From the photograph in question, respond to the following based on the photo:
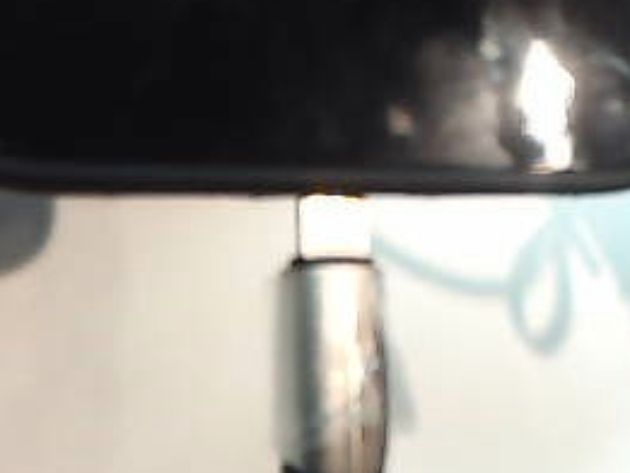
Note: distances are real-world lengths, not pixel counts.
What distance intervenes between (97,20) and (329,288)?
2.9cm

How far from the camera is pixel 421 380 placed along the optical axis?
0.743ft

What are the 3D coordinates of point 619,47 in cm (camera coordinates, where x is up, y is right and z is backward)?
(1.9, 3.0, -10.7)

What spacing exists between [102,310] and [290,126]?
0.093m

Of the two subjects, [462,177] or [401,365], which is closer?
[462,177]

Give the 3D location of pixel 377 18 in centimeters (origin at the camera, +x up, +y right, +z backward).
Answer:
(2.0, 0.6, -9.8)

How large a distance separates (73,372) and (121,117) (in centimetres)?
9.3

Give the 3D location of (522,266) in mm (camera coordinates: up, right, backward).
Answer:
(-7, 49, -257)

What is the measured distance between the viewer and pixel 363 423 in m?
0.096

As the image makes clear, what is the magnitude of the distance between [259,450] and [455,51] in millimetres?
111

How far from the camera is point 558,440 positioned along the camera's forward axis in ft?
0.830

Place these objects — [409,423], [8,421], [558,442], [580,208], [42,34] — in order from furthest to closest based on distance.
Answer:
[580,208]
[558,442]
[409,423]
[8,421]
[42,34]

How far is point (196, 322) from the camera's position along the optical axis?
192 mm

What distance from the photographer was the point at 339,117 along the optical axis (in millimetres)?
97

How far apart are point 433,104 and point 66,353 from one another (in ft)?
0.309

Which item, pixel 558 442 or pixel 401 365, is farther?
pixel 558 442

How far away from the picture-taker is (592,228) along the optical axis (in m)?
0.281

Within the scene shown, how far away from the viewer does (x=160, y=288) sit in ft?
0.620

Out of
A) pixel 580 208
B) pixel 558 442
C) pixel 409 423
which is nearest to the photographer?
pixel 409 423

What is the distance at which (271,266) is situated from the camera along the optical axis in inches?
8.11

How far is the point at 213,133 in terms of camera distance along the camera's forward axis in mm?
93

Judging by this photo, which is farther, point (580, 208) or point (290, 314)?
point (580, 208)
